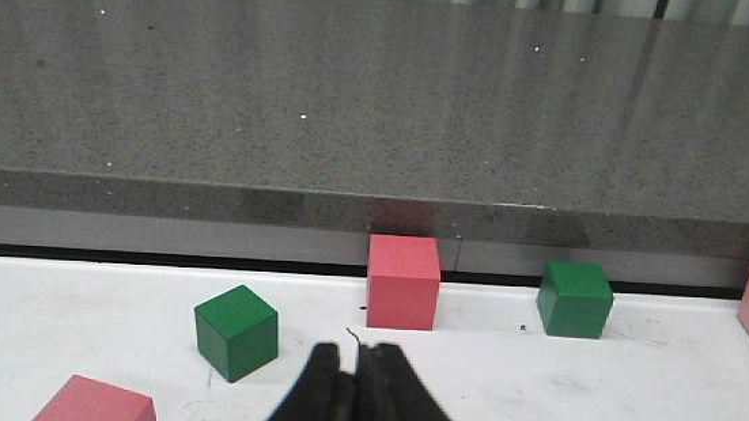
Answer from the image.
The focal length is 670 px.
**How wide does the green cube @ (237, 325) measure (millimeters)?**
72 millimeters.

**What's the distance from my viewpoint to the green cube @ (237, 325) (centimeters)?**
51.2 centimeters.

